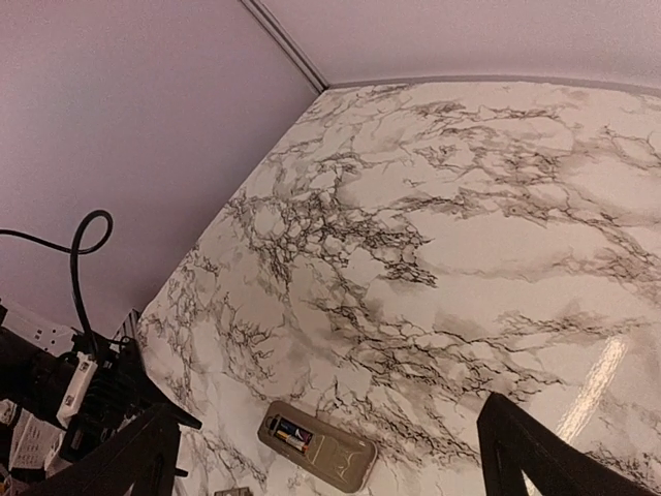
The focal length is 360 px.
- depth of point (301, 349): 38.7 centimetres.
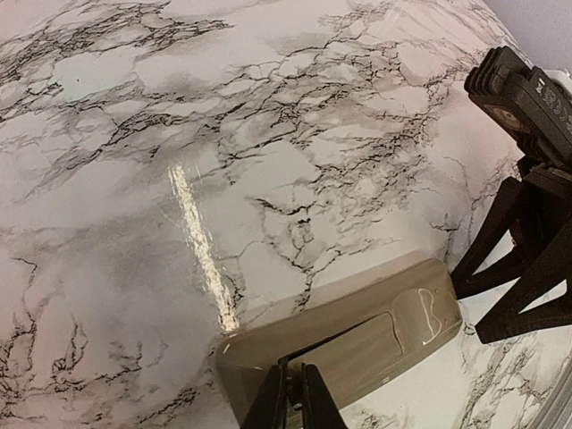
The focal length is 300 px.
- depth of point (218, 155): 15.0 centimetres.
